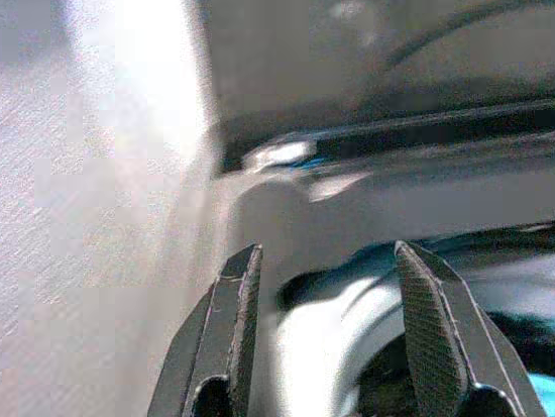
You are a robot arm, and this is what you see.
Q: Is pixel column 421, row 262 further away from the camera than pixel column 439, row 28? Reply YES or NO.
A: NO.
Q: How far is pixel column 421, row 262 located from pixel column 248, row 60? Reply in plain English.
A: I'd say 10.5 inches.
Q: Could you estimate how far pixel column 460, row 292 is from the camera? Reply in plain English.
A: Around 3.3 inches.
Q: From where this photo was taken, how far away is pixel column 248, row 60? Reply in plain English.
A: Pixel column 248, row 60 sits about 12.7 inches away.
Q: Kindly provide the distance between pixel column 242, row 396 and pixel column 489, row 374. Reply in plain English.
A: It's about 1.8 inches.
Q: Work out how far pixel column 201, row 350 is from the camera's viewpoint. Reply in plain English.
A: Pixel column 201, row 350 sits about 2.9 inches away.
Q: Along the viewing direction, how far away is pixel column 489, row 374? Reply in plain English.
A: 2.7 inches.
Q: Find the distance between pixel column 201, row 350 and pixel column 439, row 28. Reply in plain English.
A: My estimate is 13.0 inches.
